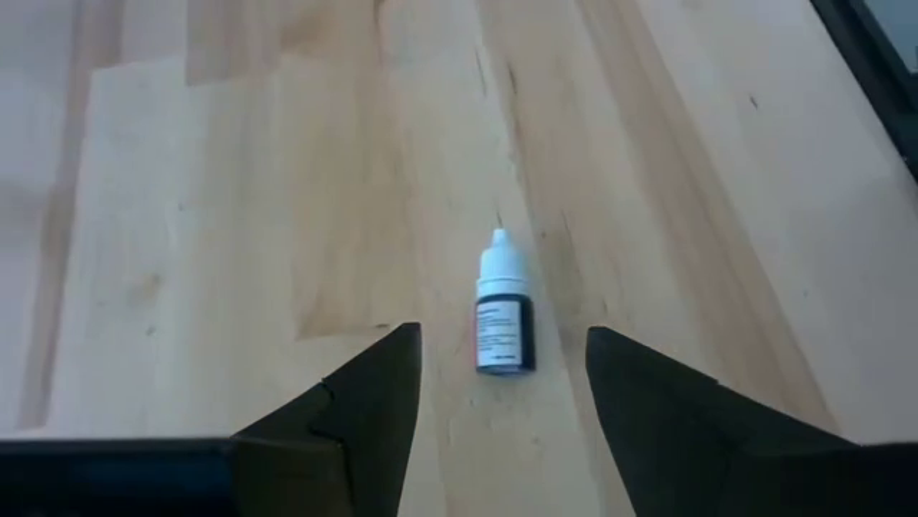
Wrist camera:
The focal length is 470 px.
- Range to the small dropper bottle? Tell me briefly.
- Estimated at 0.141 meters.
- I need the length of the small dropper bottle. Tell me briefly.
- Estimated 0.048 meters.
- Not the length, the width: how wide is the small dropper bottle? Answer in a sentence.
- My estimate is 0.017 meters.
